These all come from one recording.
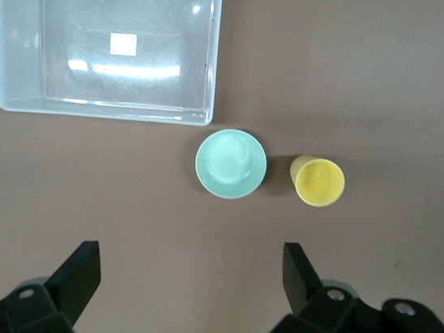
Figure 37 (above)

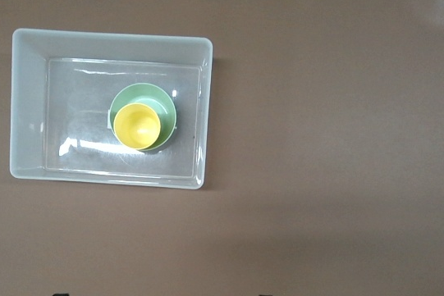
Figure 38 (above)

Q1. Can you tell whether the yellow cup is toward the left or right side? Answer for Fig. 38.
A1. Left

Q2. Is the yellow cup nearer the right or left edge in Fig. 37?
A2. Right

